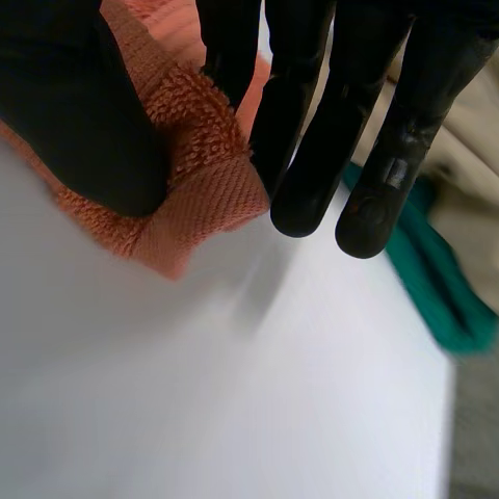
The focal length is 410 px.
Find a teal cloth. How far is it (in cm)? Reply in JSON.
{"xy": [462, 322], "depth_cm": 24.5}
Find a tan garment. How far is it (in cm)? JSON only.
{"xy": [482, 217], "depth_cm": 20.6}
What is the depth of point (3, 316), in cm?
10.4
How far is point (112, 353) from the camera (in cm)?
11.9
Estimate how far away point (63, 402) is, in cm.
10.6
